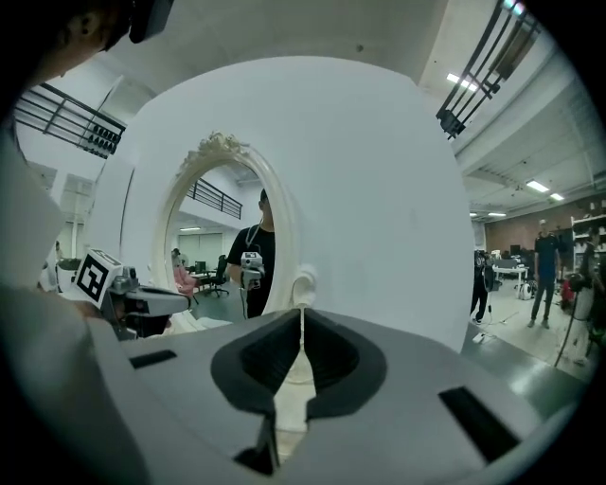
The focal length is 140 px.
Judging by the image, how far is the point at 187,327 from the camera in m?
0.357

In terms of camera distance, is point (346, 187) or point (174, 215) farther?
point (174, 215)

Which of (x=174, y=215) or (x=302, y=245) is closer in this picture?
(x=302, y=245)

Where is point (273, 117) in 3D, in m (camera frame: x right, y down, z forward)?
(-0.098, -0.389, 0.365)

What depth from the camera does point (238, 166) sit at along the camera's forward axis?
40.0 cm

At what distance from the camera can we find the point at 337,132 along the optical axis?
1.135 feet

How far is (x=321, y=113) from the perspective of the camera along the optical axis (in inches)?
14.03

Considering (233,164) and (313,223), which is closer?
(313,223)

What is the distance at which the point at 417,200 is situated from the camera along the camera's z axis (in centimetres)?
31.7

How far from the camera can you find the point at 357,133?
34.3cm

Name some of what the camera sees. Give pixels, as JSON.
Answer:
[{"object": "hall", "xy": [544, 275]}]

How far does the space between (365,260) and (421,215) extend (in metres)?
0.202

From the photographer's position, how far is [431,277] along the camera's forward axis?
30.0 cm

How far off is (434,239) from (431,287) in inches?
5.12

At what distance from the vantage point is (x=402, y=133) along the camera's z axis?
1.100 feet

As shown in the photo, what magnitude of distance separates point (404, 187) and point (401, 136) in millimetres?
182

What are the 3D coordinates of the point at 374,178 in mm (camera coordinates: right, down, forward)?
(181, -159, 329)

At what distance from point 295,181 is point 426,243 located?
1.235 ft
